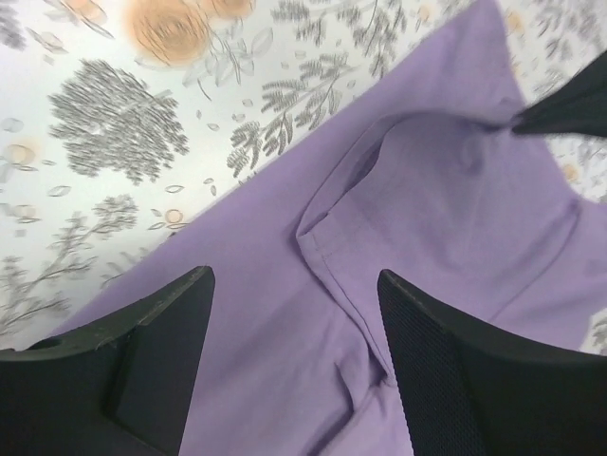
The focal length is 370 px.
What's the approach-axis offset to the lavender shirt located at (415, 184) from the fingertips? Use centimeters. 10.0
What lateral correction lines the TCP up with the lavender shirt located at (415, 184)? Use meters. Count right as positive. 0.080
